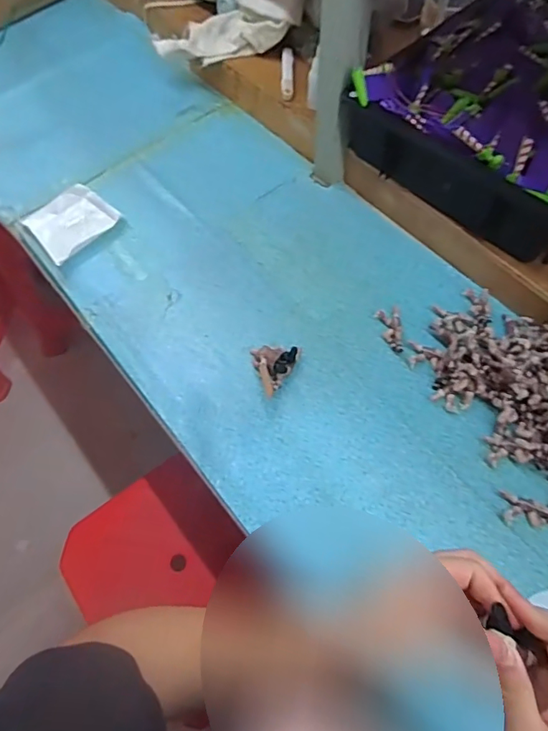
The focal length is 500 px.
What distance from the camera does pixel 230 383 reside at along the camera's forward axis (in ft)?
1.943

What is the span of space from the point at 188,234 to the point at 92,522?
46.8 centimetres

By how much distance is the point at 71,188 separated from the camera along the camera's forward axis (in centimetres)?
74.2

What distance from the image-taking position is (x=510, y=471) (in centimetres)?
54.2

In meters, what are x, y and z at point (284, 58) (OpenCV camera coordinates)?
(0.016, -0.482, 0.778)

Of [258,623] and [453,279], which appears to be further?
[453,279]

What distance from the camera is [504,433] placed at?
21.41 inches

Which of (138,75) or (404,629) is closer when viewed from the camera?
(404,629)

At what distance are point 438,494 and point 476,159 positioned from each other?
0.367 meters

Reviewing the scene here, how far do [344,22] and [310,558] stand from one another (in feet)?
1.892

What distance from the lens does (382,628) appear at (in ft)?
1.188

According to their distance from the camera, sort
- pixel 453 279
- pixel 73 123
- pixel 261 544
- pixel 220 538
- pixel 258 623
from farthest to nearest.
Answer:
pixel 73 123 > pixel 220 538 > pixel 453 279 > pixel 261 544 > pixel 258 623

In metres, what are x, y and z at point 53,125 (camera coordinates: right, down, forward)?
(-0.379, -0.412, 0.851)

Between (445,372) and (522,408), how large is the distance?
3.50 inches

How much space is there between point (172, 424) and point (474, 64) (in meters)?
0.557

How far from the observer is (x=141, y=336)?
0.631 m

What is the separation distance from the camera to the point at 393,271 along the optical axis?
652mm

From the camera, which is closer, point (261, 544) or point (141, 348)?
point (261, 544)

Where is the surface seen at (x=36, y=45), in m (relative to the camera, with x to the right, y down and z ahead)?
(-0.448, -0.603, 0.935)

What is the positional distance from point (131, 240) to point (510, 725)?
2.167ft

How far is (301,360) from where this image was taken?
603 millimetres

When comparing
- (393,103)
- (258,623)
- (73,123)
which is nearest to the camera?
(258,623)

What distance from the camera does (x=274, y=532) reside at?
0.517 metres
